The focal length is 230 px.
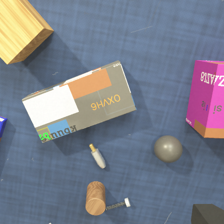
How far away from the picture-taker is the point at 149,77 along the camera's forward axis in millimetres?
292

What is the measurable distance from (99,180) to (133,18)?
220 millimetres

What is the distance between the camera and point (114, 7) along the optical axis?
26.7cm

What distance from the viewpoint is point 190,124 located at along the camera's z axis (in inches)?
11.50

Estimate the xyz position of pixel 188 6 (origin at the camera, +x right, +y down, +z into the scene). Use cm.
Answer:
(8.7, -12.0, 27.1)

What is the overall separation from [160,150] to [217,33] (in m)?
0.153

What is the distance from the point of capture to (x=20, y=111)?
295 mm

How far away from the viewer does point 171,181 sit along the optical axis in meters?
0.336

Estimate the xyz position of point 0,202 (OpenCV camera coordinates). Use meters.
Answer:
(-0.167, 0.135, 0.333)

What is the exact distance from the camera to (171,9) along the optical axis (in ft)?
0.889

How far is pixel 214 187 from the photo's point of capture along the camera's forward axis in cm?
34.2

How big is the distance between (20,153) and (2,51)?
15.0 centimetres

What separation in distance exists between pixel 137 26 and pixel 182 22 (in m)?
0.052

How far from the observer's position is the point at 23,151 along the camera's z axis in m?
0.312
